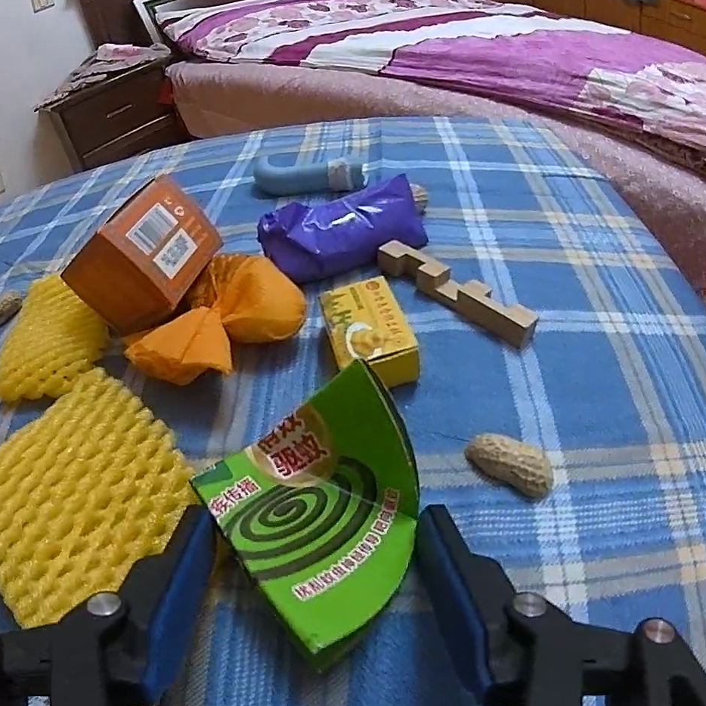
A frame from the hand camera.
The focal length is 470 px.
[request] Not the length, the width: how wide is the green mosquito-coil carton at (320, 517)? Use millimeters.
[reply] ~51 mm
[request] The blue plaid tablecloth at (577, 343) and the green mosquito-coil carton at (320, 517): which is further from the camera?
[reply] The blue plaid tablecloth
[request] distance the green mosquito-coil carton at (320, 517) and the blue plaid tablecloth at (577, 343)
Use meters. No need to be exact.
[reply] ~0.12 m
